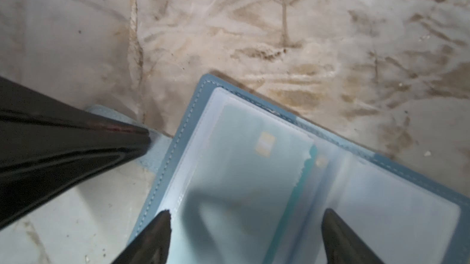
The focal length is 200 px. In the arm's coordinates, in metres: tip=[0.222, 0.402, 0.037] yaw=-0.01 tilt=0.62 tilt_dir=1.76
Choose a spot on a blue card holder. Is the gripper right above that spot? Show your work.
Blue card holder: at (369, 193)
Going straight down, the gripper lands at: (247, 212)
Error right in the image ≈ 0.062 m
Error up in the image ≈ 0.010 m
Image right, in the arm's axes = (cos(yaw), sin(yaw)) = (cos(-0.01), sin(-0.01)) = (1.000, -0.010)
Image up, in the arm's axes = (-sin(yaw), cos(yaw)) = (0.010, 1.000)
Move = error right · image right + error up · image up = 0.062 · (1.000, -0.010) + 0.010 · (0.010, 1.000) = (0.062, 0.009) m
Goal = tip + move = (0.222, 0.402) + (0.062, 0.009) = (0.284, 0.411) m
Length of the move = √(0.062² + 0.009²) = 0.063 m
Lined up (within 0.02 m)? 0.063 ≥ 0.02, so no
